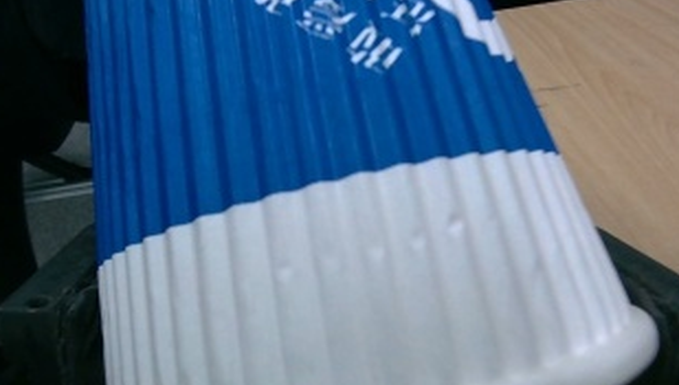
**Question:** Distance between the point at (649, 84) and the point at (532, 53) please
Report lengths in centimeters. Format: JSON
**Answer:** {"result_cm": 8.6}

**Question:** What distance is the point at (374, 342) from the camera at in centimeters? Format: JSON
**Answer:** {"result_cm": 4.9}

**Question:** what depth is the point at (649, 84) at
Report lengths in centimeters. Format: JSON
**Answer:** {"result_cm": 35.6}

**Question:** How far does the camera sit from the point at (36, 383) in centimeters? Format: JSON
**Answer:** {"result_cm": 6.0}

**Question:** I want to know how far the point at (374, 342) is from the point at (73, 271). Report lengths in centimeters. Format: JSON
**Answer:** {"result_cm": 4.8}

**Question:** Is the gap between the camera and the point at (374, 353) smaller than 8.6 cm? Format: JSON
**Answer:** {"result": true}

